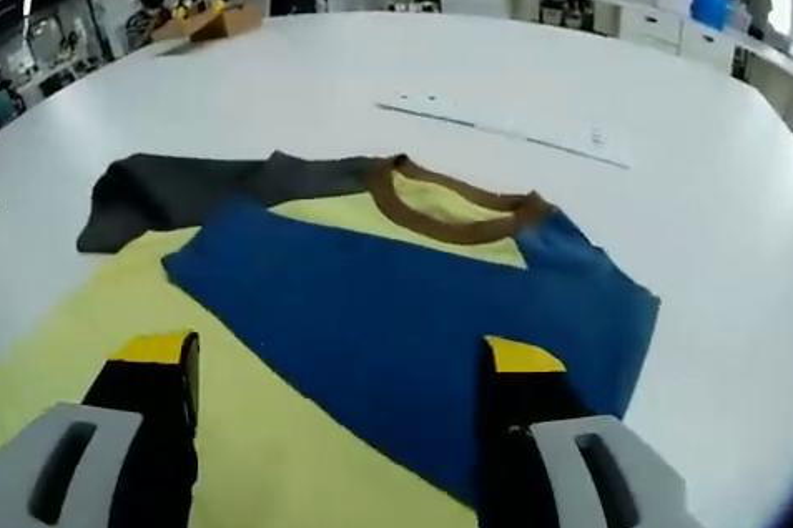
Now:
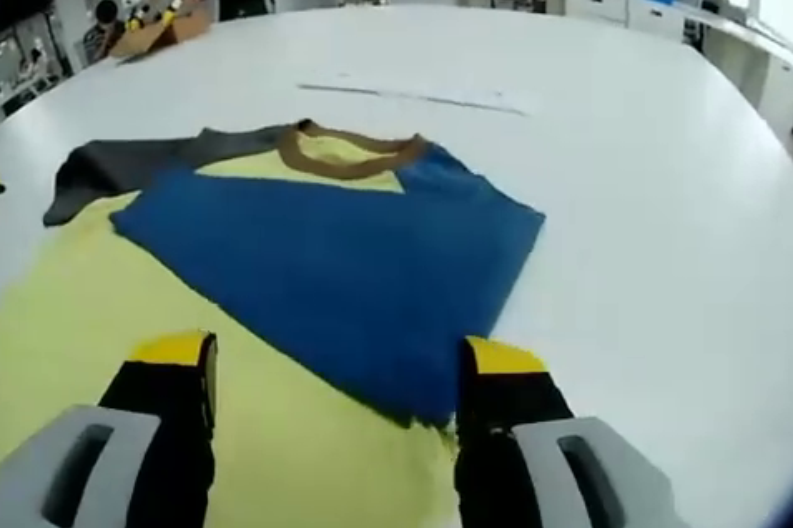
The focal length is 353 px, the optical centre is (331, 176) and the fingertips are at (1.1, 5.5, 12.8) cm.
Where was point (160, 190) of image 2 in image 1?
[225, 229]
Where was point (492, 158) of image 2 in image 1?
[592, 215]
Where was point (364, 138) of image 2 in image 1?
[470, 188]
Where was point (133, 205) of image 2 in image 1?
[191, 246]
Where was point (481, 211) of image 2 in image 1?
[605, 297]
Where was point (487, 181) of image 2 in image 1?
[608, 257]
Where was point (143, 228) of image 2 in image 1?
[206, 284]
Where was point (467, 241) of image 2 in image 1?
[595, 336]
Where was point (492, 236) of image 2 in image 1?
[617, 329]
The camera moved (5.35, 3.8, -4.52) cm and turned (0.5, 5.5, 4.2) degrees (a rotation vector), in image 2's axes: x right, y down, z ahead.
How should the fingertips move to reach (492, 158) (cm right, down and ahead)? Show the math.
In image 1: (592, 215)
Lens distortion: too large to triangulate
Depth ≈ 26.5 cm
Right of the camera ≈ 13.0 cm
Down from the camera ≈ -1.5 cm
From the fingertips = (right, down, depth) - fingertips = (13.0, -1.5, 26.5) - (1.1, 5.5, 12.8) = (11.9, -7.0, 13.7) cm
Would the fingertips close on that exact spot? no
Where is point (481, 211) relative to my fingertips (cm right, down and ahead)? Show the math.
In image 1: (605, 297)
Lens distortion: too large to triangulate
Depth ≈ 21.1 cm
Right of the camera ≈ 9.5 cm
Down from the camera ≈ 2.2 cm
From the fingertips = (right, down, depth) - fingertips = (9.5, 2.2, 21.1) - (1.1, 5.5, 12.8) = (8.4, -3.3, 8.3) cm
Would the fingertips close on that exact spot? no
